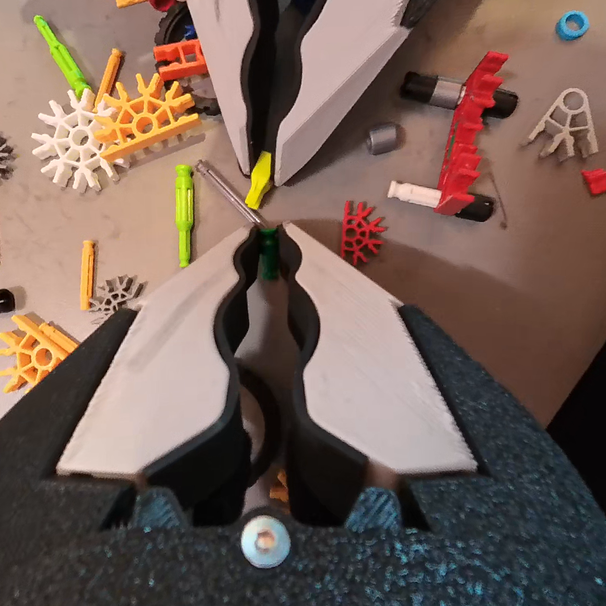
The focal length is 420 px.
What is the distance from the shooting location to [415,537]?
55 mm

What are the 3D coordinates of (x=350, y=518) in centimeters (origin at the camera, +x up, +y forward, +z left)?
(-2.9, 6.0, -0.6)

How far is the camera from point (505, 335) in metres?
0.152

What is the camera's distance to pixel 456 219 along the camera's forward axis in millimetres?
152

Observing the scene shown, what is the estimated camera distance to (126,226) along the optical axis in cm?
15.2

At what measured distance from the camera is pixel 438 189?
15.1cm

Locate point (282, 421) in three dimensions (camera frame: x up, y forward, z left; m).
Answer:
(-0.041, 0.152, 0.008)

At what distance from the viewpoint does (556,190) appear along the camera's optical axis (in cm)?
15.2

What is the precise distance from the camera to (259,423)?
152 mm

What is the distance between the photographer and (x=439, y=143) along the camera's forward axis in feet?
0.499

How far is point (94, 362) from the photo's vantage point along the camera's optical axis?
0.080m

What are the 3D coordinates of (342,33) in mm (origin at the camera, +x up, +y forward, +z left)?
(68, 101, -10)
